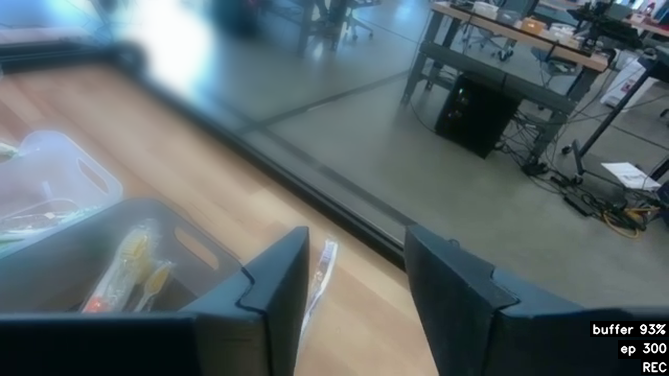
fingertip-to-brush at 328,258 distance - 0.292 meters
